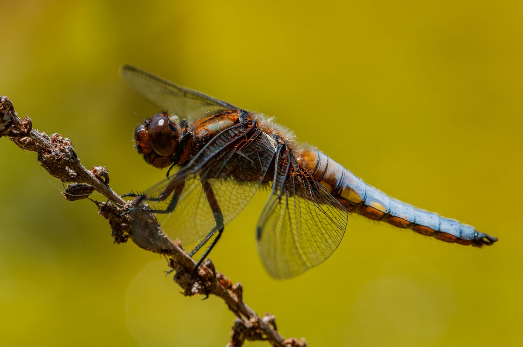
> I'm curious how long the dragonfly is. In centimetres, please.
4.1 centimeters
